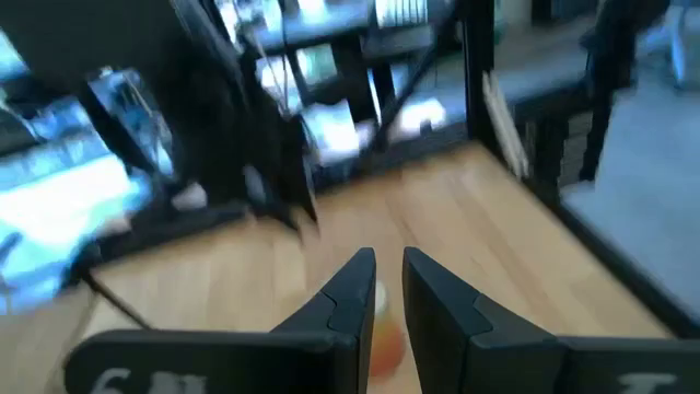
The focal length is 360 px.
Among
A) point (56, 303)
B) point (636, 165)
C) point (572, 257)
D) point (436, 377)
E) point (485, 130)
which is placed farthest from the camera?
point (636, 165)

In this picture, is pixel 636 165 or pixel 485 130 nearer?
pixel 485 130

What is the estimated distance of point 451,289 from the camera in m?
0.076

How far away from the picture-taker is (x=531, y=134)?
62.5cm

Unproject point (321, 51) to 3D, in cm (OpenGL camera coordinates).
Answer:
(-8.4, 38.8, -92.2)

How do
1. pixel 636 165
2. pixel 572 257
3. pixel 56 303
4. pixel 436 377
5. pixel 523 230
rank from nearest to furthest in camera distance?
pixel 436 377 < pixel 56 303 < pixel 572 257 < pixel 523 230 < pixel 636 165

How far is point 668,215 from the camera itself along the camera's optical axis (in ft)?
4.455

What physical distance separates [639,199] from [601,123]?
1118 millimetres

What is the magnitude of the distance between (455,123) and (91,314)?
0.592 metres

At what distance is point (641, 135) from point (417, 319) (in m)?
2.210

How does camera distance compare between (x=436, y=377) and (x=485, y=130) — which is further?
(x=485, y=130)

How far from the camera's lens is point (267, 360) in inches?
1.39

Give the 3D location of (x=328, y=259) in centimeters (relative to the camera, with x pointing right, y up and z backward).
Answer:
(-3.4, -8.3, -49.5)

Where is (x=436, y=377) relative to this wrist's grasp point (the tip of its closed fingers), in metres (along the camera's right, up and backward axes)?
(0.007, -0.018, 0.036)

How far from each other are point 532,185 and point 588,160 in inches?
10.29

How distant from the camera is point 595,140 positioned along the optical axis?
0.642 meters

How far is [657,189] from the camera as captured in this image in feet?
4.797

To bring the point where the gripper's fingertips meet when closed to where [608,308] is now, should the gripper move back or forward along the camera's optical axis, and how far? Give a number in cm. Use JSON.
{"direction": "forward", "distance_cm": 23.9}

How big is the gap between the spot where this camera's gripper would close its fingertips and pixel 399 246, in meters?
0.375

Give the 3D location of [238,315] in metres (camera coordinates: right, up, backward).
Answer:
(-0.149, -0.150, -0.461)

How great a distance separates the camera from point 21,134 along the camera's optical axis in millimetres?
1484

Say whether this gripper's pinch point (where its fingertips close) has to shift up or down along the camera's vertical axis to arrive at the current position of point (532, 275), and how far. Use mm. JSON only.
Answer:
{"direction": "down", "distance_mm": 65}

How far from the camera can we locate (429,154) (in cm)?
61.3

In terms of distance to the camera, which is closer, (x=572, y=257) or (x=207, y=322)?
(x=572, y=257)

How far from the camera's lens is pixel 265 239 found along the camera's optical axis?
0.563 meters

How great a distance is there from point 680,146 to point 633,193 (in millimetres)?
419

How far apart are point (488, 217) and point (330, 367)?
0.480 m
